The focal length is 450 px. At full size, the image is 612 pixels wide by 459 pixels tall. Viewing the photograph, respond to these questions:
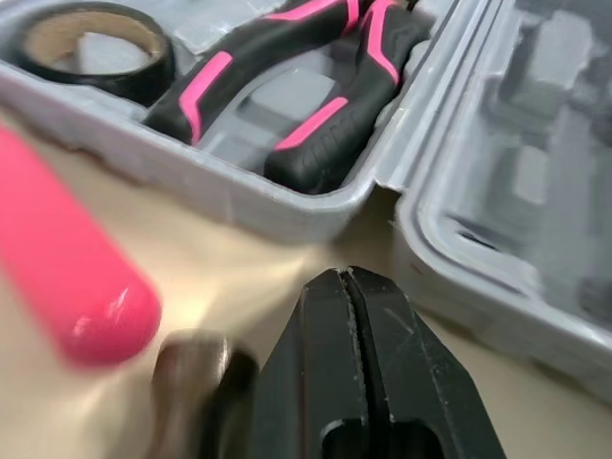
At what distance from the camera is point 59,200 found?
3.46 inches

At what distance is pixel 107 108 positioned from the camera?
0.349 ft

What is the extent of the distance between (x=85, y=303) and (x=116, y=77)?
6.5 cm

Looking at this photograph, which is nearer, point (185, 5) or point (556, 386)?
point (556, 386)

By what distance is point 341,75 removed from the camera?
14.5 cm

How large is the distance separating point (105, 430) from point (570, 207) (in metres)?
0.13

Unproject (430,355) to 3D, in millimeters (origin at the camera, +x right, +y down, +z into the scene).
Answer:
(19, 19, 66)

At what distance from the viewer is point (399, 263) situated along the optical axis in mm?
98

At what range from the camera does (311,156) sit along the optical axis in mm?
105

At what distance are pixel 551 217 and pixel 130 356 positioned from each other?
0.12 meters

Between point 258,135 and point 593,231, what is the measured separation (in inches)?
3.86

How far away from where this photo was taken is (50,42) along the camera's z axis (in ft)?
0.40

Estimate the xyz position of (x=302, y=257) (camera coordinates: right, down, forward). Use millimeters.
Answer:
(-1, 7, 104)

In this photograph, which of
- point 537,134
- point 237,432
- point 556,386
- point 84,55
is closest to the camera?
point 237,432

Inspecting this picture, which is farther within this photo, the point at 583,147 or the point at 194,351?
the point at 583,147

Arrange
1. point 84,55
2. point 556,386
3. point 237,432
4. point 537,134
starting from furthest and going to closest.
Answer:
point 537,134, point 84,55, point 556,386, point 237,432

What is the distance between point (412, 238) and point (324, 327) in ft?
0.11

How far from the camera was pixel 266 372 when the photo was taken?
67 millimetres

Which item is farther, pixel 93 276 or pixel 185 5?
pixel 185 5

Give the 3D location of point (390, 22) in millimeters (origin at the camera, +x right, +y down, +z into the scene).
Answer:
(27, -67, 146)

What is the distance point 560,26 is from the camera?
0.17 meters

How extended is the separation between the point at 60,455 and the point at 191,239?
0.05 metres

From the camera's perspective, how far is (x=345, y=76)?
0.14 m
